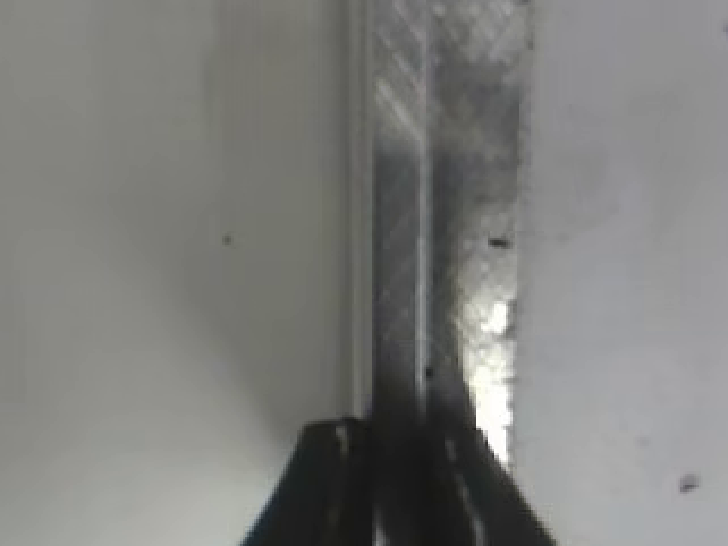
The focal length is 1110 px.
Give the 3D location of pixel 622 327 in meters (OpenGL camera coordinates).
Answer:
(0.028, -0.006, -0.123)

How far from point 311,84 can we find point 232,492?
4.7 cm

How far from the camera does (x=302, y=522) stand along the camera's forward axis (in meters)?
0.096

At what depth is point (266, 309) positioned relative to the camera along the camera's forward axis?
11.8 cm

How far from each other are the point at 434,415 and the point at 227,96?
0.133 ft

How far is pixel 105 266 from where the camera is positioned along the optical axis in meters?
0.114

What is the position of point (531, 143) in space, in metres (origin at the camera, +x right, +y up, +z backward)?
(0.017, 0.013, -0.114)

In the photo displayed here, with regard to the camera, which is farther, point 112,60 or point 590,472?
point 590,472

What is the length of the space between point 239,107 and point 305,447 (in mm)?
34

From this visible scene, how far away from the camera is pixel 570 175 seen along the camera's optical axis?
0.381 ft

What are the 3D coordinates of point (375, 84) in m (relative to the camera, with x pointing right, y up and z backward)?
(0.001, 0.019, -0.109)

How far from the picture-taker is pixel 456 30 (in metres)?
0.109

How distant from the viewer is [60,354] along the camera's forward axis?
0.117m

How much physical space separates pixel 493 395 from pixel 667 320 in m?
0.021

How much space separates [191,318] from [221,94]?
0.024m

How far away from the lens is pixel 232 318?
11.8cm

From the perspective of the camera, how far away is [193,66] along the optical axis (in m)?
0.108

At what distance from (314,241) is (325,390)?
0.057 ft

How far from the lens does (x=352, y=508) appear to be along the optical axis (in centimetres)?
10.0
